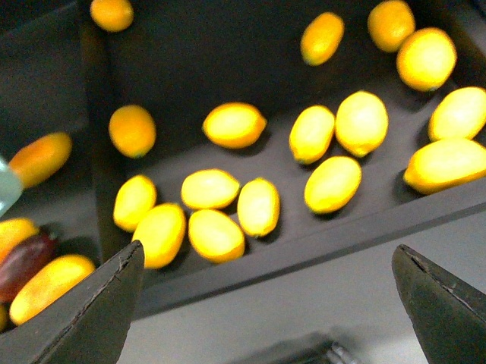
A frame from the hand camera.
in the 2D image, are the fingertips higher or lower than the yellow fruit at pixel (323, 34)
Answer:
In the 2D image, the fingertips appear lower than the yellow fruit at pixel (323, 34).
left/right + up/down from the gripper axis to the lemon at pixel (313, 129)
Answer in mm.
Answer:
Aligning the claw with the lemon at pixel (313, 129) in the tool frame takes 80 millimetres right and 61 millimetres down.
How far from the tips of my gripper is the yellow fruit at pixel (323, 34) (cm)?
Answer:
Distance from the claw tips to the yellow fruit at pixel (323, 34) is estimated at 43.7 centimetres.
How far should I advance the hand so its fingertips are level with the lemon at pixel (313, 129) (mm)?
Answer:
Counting only the direction the gripper points, the lemon at pixel (313, 129) is ahead of the jaw tips by 295 millimetres.
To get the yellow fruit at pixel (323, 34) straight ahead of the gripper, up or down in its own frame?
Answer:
To aim directly at the yellow fruit at pixel (323, 34), the end effector must shift, in its own frame, up.
